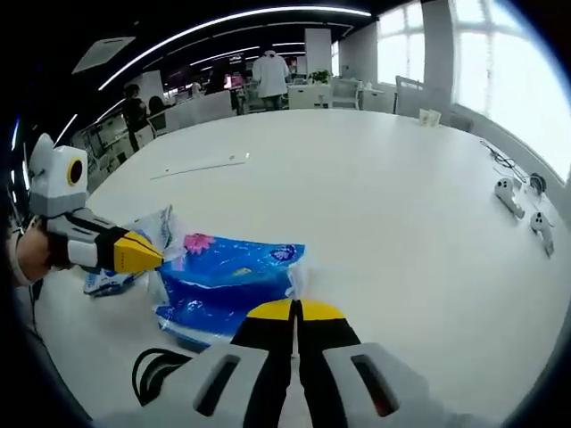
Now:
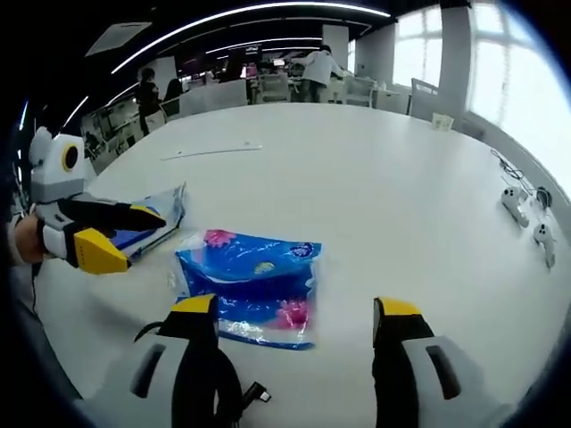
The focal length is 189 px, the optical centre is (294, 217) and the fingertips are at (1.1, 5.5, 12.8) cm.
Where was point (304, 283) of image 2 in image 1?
[284, 292]
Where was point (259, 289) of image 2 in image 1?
[238, 298]
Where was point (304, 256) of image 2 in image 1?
[285, 260]
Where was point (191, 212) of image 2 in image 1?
[178, 234]
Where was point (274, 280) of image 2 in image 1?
[252, 287]
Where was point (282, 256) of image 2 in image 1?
[261, 260]
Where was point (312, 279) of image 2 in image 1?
[292, 288]
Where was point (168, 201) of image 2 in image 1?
[156, 224]
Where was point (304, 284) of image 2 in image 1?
[284, 294]
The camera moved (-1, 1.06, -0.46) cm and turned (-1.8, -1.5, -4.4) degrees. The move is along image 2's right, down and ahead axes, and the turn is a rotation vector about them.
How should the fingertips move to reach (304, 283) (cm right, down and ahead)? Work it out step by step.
In image 1: (284, 292)
Lens distortion: too large to triangulate
Depth ~ 14.1 cm
Right of the camera ~ 0.8 cm
Down from the camera ~ 5.2 cm
Offset = (right, down, depth) - fingertips = (0.8, 5.2, 14.1) - (1.1, 5.5, 12.8) = (-0.3, -0.3, 1.3) cm
Between the fingers? maybe
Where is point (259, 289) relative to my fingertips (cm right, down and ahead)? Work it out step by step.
In image 1: (238, 298)
Lens distortion: too large to triangulate
Depth ~ 14.4 cm
Right of the camera ~ -2.9 cm
Down from the camera ~ 5.9 cm
Offset = (right, down, depth) - fingertips = (-2.9, 5.9, 14.4) - (1.1, 5.5, 12.8) = (-4.0, 0.4, 1.6) cm
Between the fingers? no
